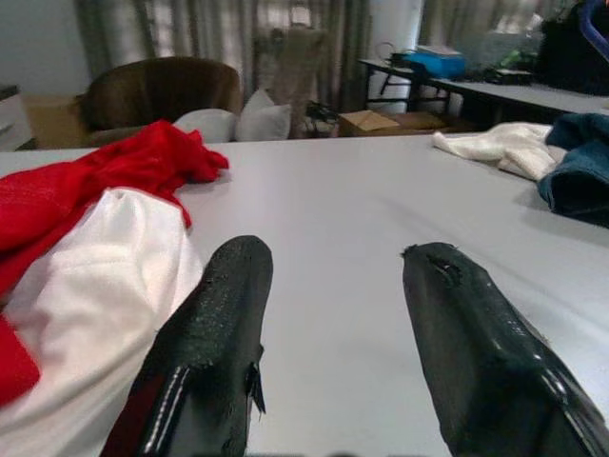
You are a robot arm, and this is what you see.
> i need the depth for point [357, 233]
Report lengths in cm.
It's about 39.7 cm away.
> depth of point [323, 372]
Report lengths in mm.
236 mm or so.
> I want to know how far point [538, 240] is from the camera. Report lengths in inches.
Around 15.5 in.
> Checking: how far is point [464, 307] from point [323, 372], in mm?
Best guess: 183 mm.
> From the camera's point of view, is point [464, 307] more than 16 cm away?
No
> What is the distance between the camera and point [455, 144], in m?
Depth: 0.666 m.
